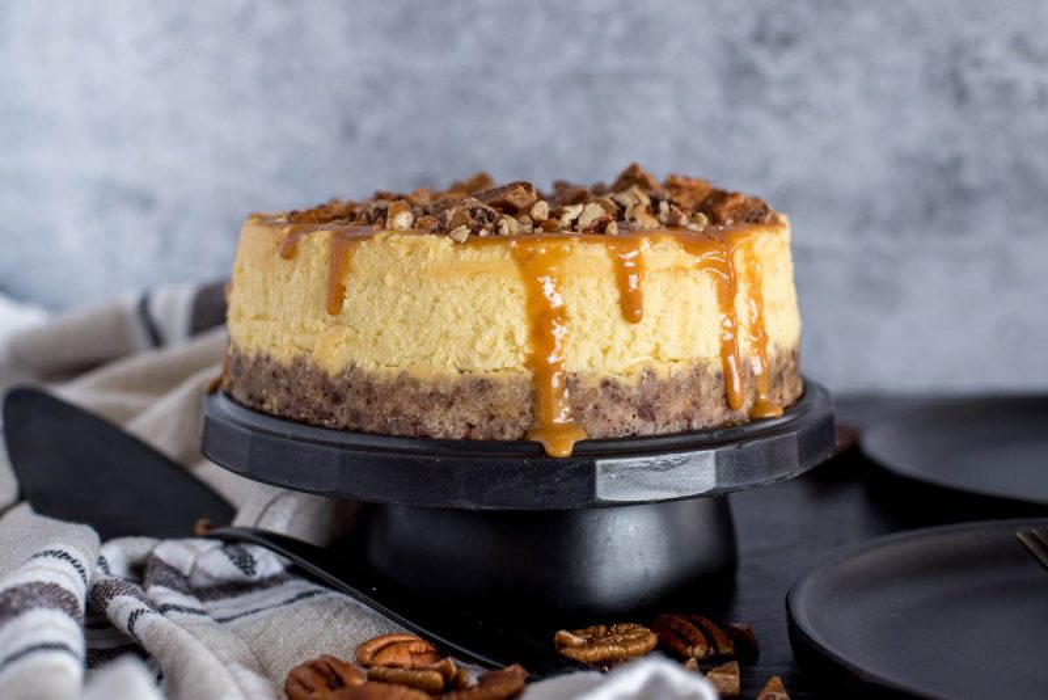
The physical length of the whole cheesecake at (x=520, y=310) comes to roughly 7 inches.
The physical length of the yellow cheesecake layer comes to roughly 7 inches.
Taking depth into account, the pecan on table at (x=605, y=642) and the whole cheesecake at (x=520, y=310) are 4 inches apart.
